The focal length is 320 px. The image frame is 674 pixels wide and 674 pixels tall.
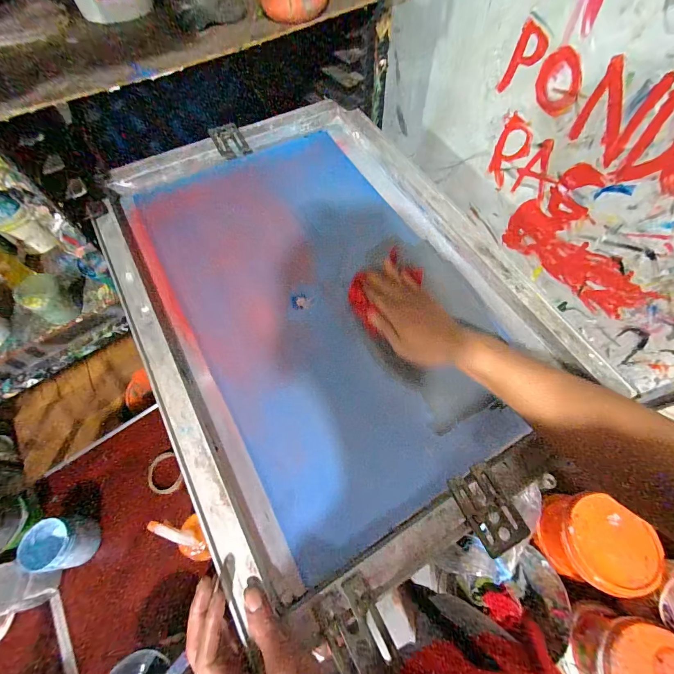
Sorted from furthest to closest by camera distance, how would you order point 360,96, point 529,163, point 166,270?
point 529,163 > point 360,96 > point 166,270

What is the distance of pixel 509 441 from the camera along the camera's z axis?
0.375 meters

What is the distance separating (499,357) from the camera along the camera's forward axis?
0.352 metres

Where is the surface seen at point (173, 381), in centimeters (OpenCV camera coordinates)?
(-19.8, 5.4, 38.5)

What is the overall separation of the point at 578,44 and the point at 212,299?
753 millimetres

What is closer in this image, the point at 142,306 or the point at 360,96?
the point at 142,306

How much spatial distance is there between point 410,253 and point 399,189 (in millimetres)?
144

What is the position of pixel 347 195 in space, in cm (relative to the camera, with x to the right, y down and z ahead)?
(1.8, -24.9, 56.0)

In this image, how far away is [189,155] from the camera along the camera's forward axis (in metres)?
0.556

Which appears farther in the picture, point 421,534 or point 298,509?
point 298,509

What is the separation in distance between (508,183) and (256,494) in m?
0.868

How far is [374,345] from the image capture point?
1.379 ft

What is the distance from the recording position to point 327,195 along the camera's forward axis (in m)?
0.561

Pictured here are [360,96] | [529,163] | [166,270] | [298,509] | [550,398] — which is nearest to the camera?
[550,398]

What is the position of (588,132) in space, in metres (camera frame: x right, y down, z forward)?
(0.473, -0.385, 0.598)

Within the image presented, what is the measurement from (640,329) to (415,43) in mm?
861

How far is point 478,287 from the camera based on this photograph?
19.13 inches

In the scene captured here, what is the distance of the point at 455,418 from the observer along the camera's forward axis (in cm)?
39.2

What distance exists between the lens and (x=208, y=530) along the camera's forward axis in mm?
325

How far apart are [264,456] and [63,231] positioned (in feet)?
1.375

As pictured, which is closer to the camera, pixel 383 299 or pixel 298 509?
pixel 298 509

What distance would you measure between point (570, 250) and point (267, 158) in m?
0.694

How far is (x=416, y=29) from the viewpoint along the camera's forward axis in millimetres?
774
